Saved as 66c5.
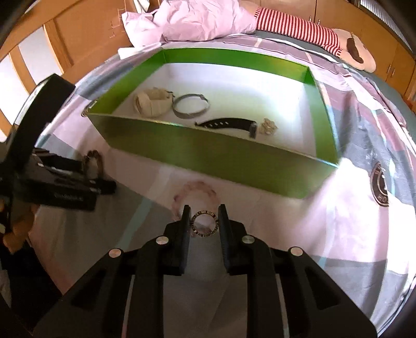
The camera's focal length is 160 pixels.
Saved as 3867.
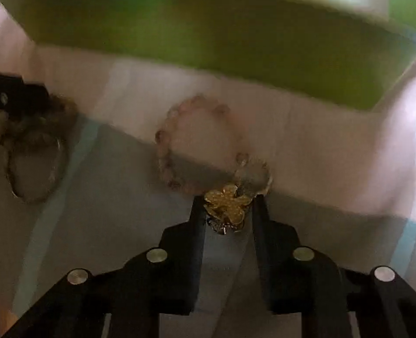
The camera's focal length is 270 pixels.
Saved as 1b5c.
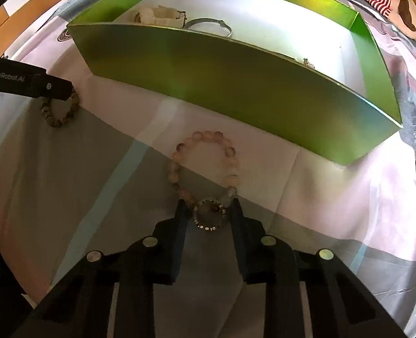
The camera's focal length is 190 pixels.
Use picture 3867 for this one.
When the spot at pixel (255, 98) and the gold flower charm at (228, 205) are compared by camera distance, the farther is the spot at pixel (255, 98).
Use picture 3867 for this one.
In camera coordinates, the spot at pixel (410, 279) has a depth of 11.4 centimetres.
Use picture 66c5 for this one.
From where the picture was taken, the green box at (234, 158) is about 13.3 centimetres away.
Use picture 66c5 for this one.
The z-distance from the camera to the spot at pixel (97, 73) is 40.7 centimetres.
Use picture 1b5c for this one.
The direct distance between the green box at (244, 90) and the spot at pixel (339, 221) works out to 12.4 centimetres.
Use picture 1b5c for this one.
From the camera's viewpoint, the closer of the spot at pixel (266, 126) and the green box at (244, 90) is the green box at (244, 90).
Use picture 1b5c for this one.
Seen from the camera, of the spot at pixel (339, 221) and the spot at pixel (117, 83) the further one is the spot at pixel (117, 83).
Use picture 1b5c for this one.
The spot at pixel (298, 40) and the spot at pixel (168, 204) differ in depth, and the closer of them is the spot at pixel (168, 204).
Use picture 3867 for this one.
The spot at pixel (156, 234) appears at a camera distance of 14.0 centimetres.
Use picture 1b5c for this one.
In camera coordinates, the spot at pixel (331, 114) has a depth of 9.6 centimetres.
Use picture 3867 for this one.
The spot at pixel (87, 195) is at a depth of 15.0 centimetres.
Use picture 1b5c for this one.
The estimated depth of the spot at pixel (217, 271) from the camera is 11.6 centimetres.
